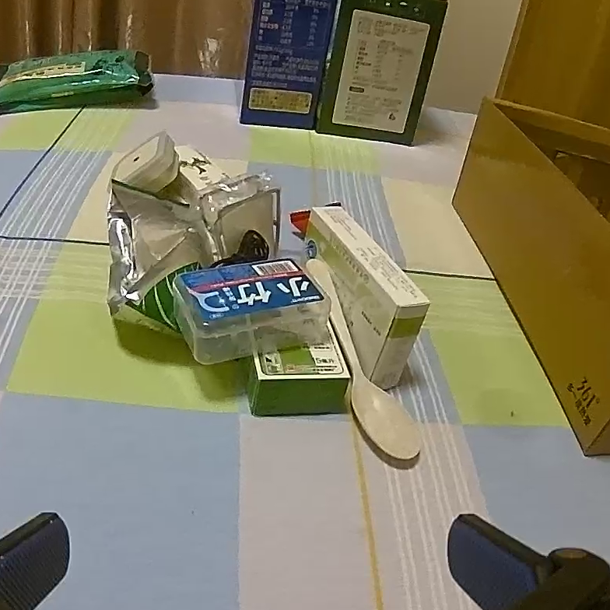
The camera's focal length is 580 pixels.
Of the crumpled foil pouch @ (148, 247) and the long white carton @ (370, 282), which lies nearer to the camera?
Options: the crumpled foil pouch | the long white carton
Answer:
the long white carton
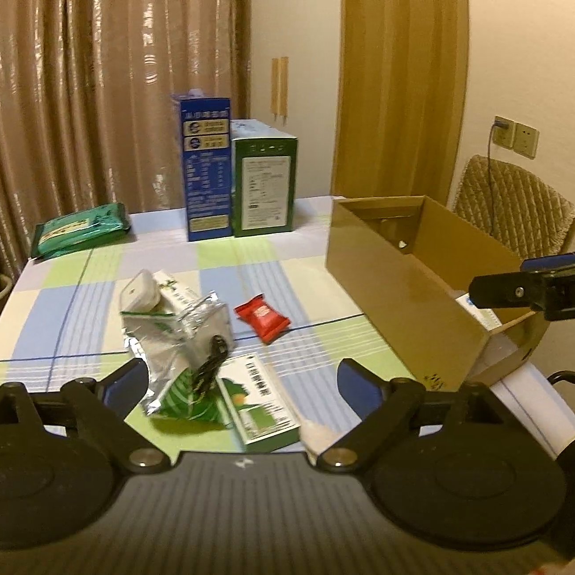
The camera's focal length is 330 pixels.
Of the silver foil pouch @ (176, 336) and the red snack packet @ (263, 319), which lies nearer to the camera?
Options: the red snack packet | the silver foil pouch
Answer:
the silver foil pouch
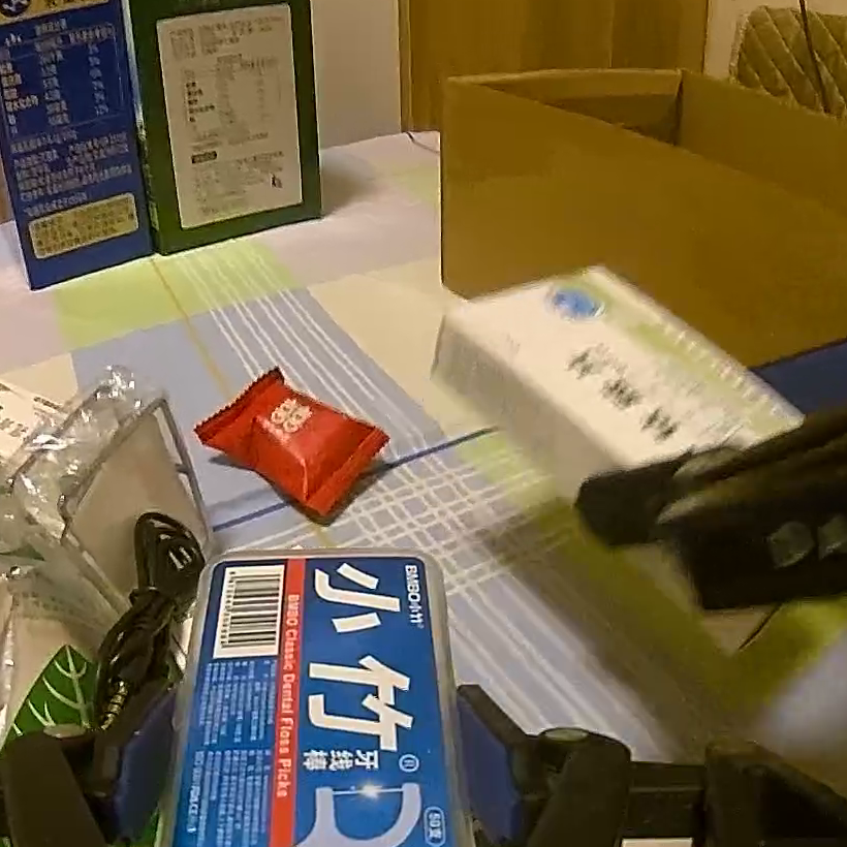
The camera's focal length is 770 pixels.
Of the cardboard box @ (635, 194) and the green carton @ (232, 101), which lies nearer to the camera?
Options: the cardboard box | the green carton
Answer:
the cardboard box
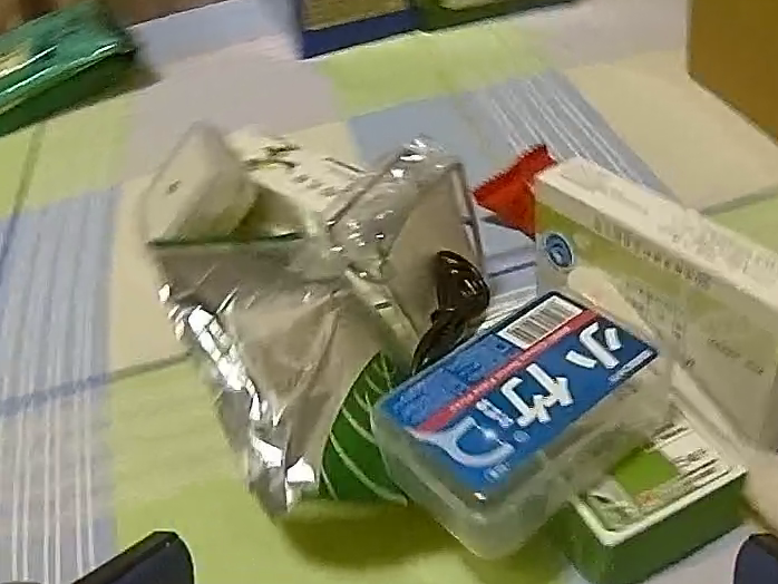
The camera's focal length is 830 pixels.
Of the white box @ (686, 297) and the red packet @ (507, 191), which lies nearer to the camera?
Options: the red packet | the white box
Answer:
the white box
